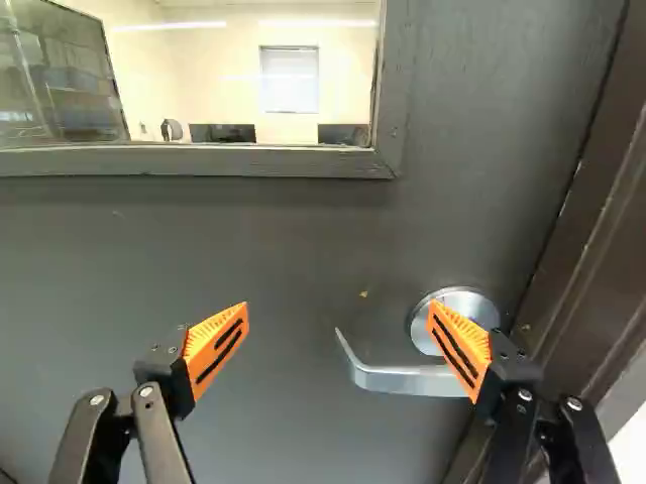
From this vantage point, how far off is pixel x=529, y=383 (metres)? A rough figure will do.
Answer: 0.11
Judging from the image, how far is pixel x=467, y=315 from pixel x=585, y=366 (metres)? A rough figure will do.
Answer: 0.09
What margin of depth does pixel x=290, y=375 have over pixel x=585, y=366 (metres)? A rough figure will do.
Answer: 0.12
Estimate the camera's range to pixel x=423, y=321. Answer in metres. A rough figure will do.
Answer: 0.24
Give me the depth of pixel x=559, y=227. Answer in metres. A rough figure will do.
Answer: 0.20
